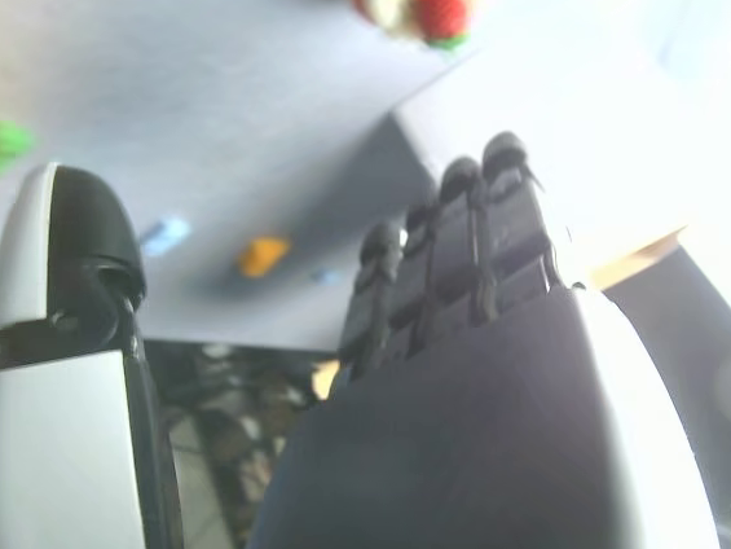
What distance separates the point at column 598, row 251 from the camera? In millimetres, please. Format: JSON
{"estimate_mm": 233}
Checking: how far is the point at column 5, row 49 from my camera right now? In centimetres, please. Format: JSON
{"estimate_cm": 17.4}
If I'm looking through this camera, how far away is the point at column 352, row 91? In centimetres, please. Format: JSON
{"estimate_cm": 27.7}
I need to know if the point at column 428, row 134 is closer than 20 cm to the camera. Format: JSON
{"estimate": false}
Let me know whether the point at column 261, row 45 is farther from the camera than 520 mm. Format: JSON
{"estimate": false}
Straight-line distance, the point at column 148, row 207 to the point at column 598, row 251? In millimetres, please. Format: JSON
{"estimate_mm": 283}
